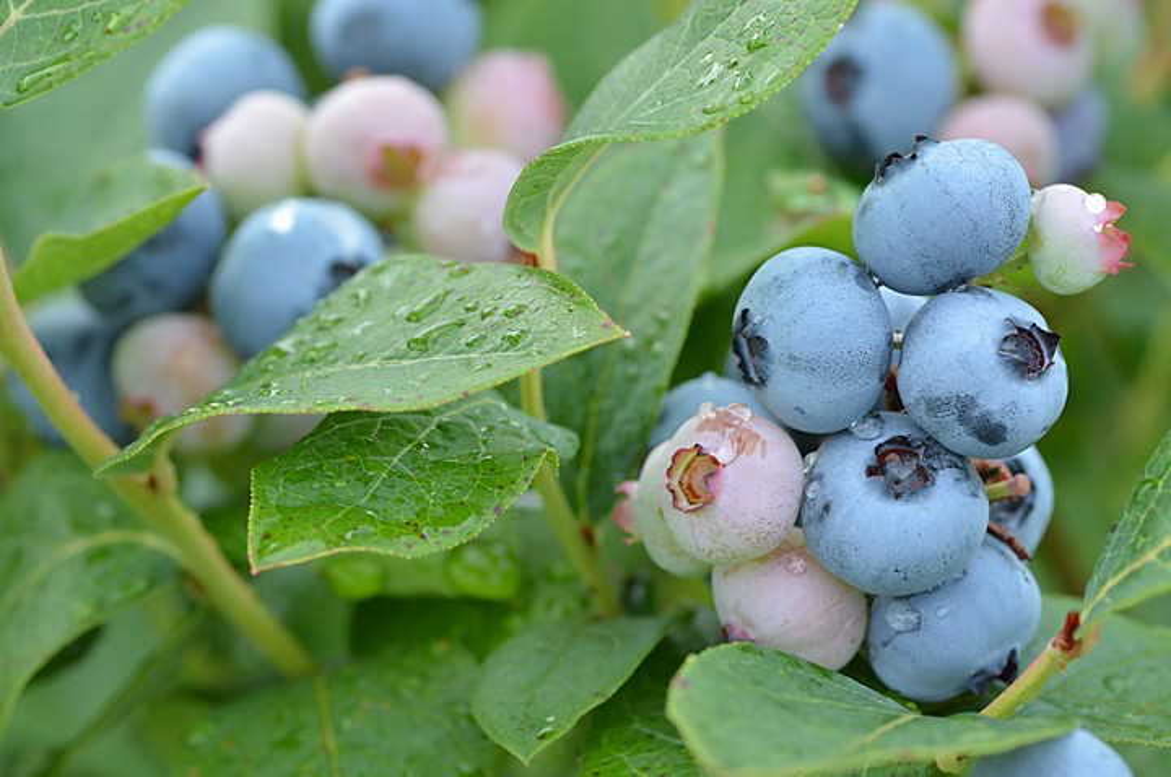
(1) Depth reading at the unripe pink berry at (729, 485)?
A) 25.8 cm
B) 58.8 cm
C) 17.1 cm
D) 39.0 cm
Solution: C) 17.1 cm
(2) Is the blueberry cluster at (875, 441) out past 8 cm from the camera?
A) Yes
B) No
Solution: A) Yes
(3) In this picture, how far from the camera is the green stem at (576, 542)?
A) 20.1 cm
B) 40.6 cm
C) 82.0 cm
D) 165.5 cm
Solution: A) 20.1 cm
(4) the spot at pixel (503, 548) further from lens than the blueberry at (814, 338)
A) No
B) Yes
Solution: B) Yes
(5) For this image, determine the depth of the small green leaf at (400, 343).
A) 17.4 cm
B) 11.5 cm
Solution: A) 17.4 cm
